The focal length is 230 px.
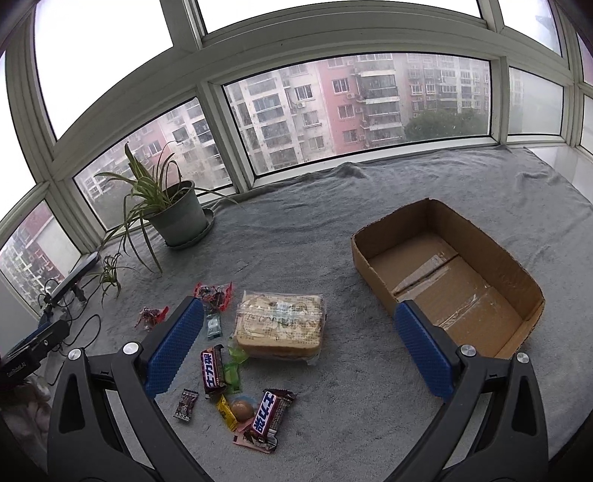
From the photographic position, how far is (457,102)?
1.611ft

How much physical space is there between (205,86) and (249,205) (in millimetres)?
327

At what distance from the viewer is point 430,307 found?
26.4 centimetres

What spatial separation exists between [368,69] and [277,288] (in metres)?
0.567

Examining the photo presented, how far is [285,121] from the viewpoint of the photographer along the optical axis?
0.552 m

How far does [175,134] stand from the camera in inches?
21.17

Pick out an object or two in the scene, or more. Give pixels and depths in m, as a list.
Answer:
- green packet [214, 324]: 0.334 m
- empty open cardboard box [446, 282]: 0.280 m
- round brown snack [242, 410]: 0.217 m
- bagged bread loaf [281, 326]: 0.263 m
- small black candy [185, 404]: 0.231 m

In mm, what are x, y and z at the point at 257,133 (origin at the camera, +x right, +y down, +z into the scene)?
(-105, -288, 568)

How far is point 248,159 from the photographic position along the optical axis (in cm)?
60.6

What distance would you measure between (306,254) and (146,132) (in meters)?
0.581

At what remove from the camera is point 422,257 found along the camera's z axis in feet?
1.069

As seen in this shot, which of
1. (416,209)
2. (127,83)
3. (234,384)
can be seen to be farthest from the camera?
(127,83)

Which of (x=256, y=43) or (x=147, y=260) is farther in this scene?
(x=147, y=260)

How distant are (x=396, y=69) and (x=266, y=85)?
353 millimetres

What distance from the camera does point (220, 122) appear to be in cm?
49.4

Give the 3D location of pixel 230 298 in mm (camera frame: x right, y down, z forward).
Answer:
(-111, 97, 371)

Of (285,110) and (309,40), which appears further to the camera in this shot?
(285,110)

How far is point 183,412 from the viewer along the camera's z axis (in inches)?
8.82
